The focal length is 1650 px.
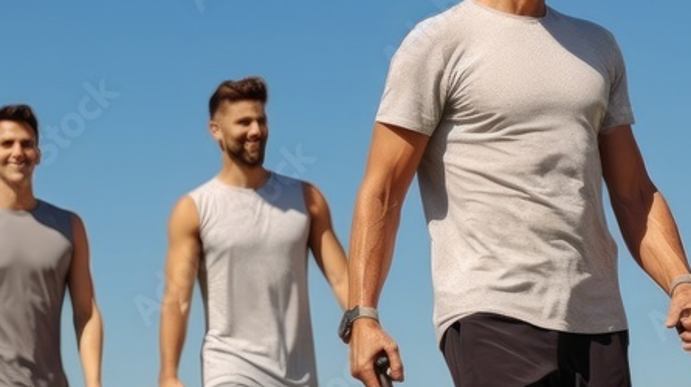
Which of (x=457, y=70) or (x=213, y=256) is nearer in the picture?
(x=457, y=70)

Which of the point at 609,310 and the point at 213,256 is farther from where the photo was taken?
the point at 213,256

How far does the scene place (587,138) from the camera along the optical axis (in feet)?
16.2

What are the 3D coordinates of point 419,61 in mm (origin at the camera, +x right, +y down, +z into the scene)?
(217, -390, 4836)

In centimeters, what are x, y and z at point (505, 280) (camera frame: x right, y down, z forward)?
(46, 25, 472)

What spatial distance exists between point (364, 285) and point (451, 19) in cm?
85

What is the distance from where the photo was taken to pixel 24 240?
8140 millimetres

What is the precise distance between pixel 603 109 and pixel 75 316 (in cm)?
405

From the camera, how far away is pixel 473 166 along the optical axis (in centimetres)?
483

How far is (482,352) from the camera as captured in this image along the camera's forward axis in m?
4.68

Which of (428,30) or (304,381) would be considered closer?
(428,30)

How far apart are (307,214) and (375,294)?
309cm

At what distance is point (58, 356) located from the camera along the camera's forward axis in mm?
8193

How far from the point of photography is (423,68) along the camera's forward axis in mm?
4833

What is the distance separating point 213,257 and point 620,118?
3029 millimetres

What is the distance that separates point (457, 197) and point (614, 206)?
0.68 meters

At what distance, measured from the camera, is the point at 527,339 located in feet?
15.3

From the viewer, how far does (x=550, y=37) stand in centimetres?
499

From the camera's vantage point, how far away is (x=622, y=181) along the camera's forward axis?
5.21m

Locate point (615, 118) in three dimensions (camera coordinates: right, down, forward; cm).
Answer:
(85, -24, 517)

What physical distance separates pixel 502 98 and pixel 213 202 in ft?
10.7
